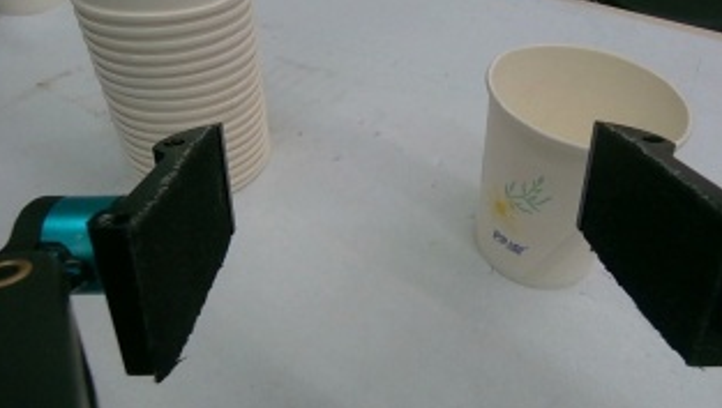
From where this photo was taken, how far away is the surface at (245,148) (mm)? 242
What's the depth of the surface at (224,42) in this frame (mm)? 202
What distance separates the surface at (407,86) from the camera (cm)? 32.9
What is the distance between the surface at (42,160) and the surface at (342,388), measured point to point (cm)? 20.5
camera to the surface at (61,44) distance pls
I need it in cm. 36.4
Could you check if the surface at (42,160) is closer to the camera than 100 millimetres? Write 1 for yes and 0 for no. 0
